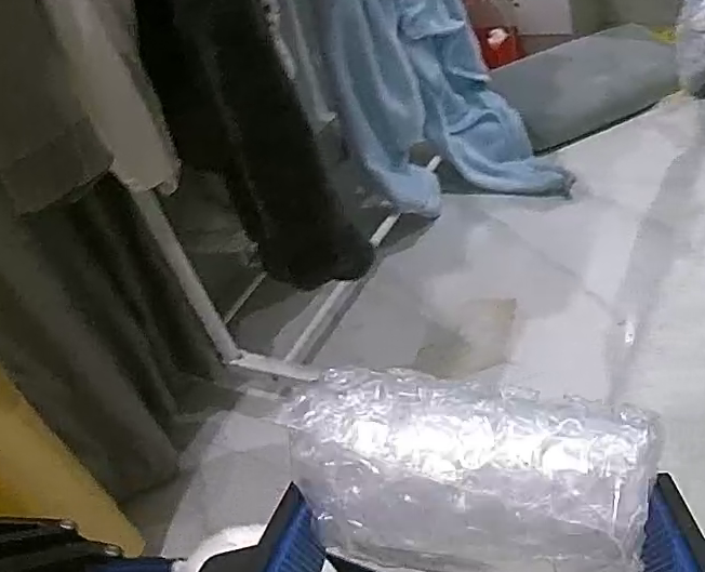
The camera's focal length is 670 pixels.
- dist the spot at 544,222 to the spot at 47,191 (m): 0.815
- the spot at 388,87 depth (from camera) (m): 1.021
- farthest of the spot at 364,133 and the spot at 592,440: spot at 364,133
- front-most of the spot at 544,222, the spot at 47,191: spot at 47,191
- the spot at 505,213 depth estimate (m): 1.120
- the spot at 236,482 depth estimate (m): 0.856
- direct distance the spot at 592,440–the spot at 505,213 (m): 1.068
